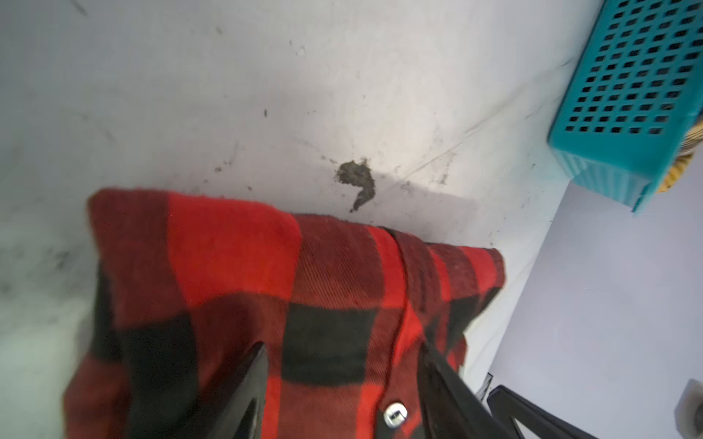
Question: How far past the fingertips, in the pointing direction, is the teal basket at (627, 96)? No need to be exact.
Answer: 21 cm

Question: Left of the end effector or right of it, where's the teal basket at (627, 96)?
Answer: right

Question: Test item: indicate whether the red-and-black shirt at (235, 266) is located left or right of the gripper.
Answer: left

Question: Please tell me how far I should go up or down in the gripper frame to center on the teal basket at (627, 96). No need to be exact.
Answer: up by 8 cm

